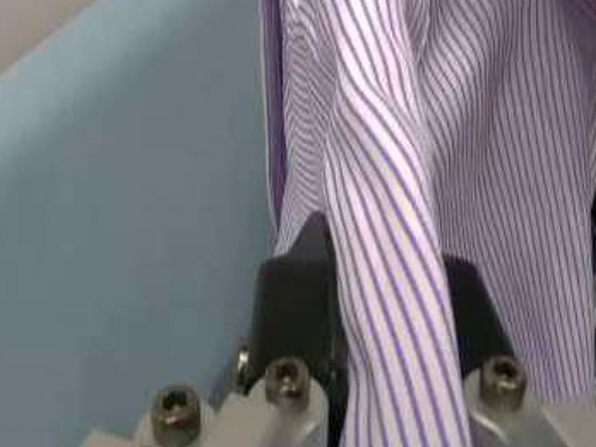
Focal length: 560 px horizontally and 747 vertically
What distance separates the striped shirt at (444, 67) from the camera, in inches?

7.0

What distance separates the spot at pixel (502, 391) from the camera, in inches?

3.8

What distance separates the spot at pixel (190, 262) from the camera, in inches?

29.1

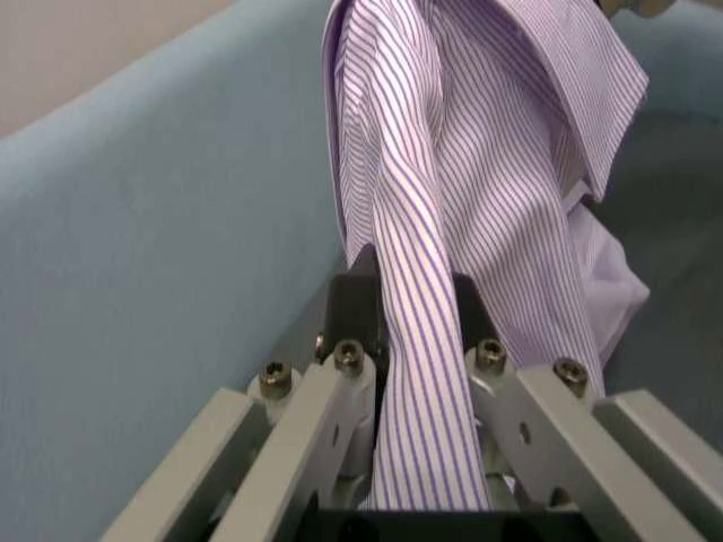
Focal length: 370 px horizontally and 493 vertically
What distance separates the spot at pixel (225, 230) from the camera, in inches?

23.0

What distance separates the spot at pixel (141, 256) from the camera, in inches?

19.6

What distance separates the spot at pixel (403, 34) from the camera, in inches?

5.6

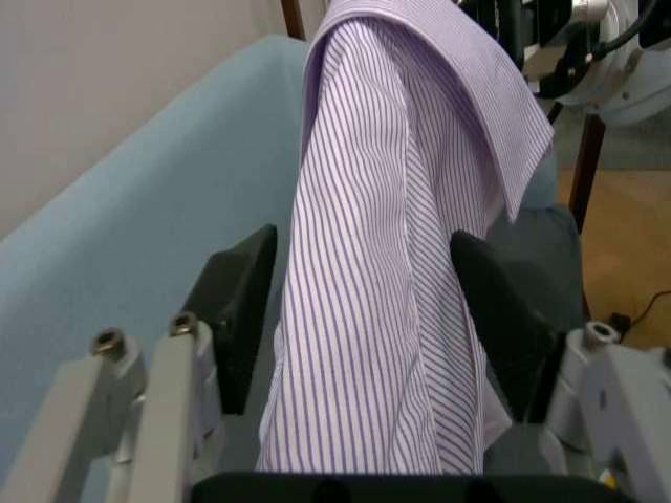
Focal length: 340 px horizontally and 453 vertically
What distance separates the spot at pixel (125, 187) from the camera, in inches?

21.9

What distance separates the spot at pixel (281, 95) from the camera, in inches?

33.9

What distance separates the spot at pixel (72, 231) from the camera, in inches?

19.5

